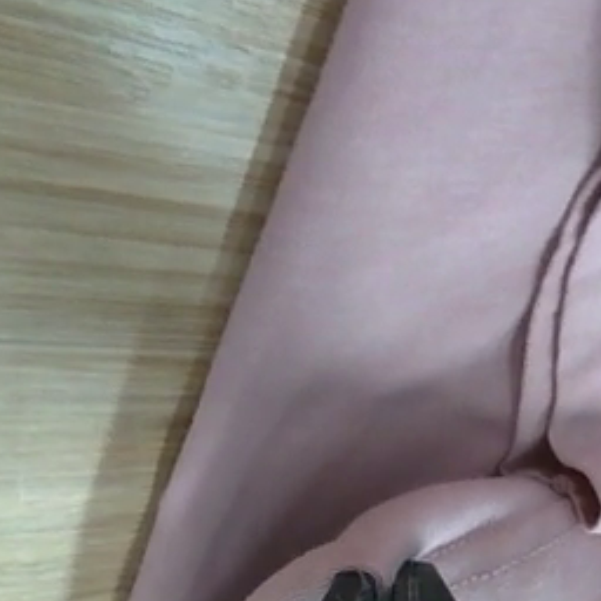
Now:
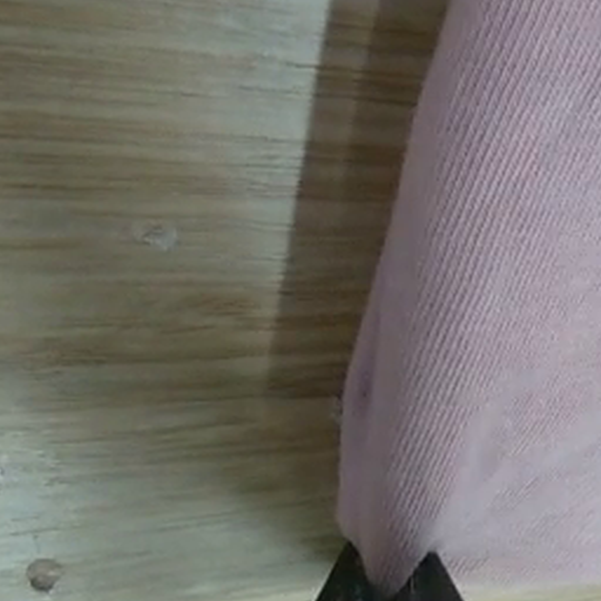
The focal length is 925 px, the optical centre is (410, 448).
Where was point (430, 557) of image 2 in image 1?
on the gripper
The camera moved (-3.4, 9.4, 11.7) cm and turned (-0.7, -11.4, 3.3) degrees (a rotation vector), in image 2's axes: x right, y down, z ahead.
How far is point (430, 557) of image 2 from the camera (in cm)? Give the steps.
Match in image 1: it moves with the camera, so can't triangulate
Depth ≈ 13.6 cm
